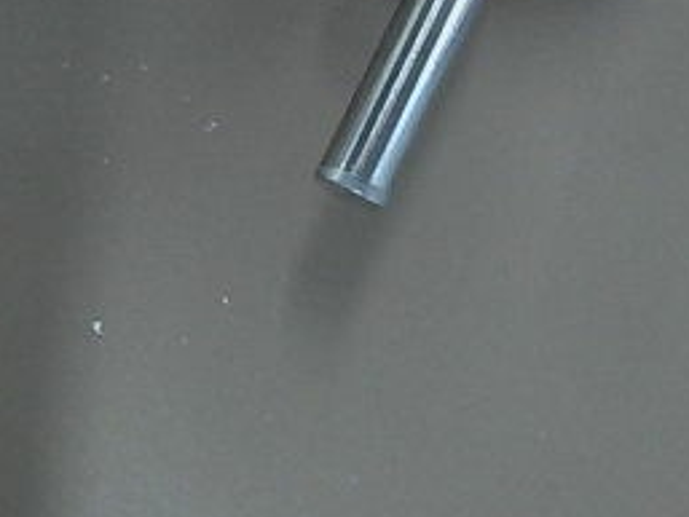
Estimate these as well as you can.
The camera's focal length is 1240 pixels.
> I'd like the distance from the camera to point (x=593, y=413). I need it in metres.
0.369 metres
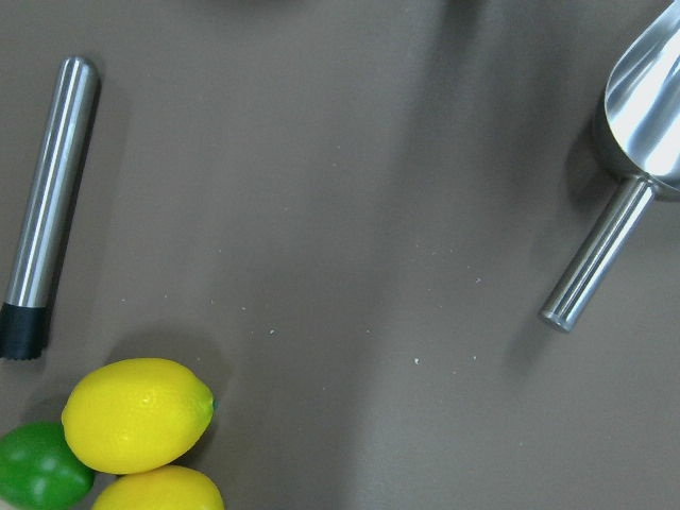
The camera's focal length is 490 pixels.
> I'd like the distance from the camera to point (x=524, y=372). I need it in metres.
0.312 metres
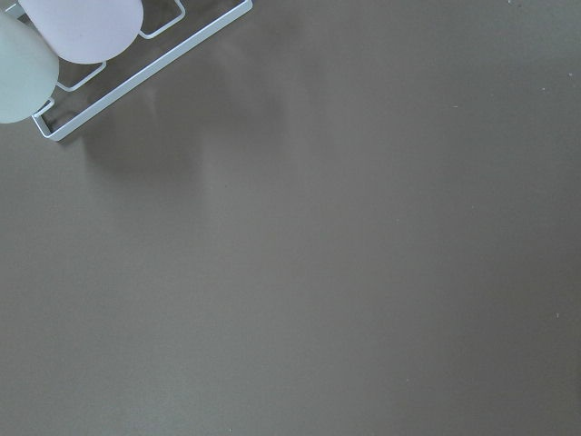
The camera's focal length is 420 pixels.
> I'd like the distance from the camera to point (x=165, y=68). I need it in metres.
0.390 metres
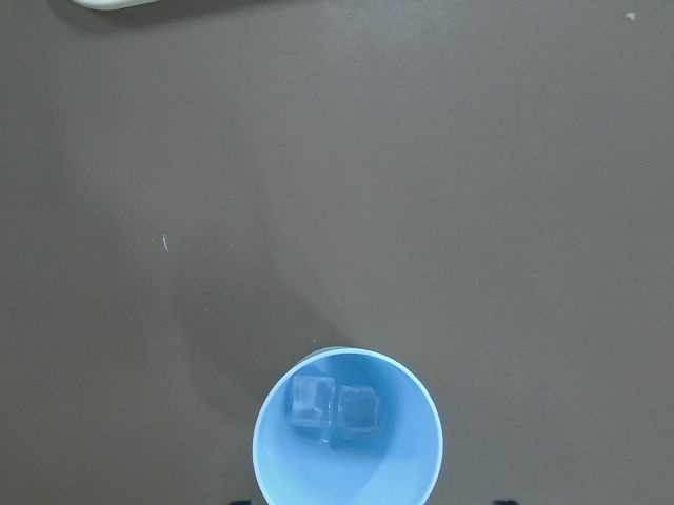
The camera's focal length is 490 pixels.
> I'd like the distance from the camera to point (x=507, y=45). I need it in metres.
0.306 metres
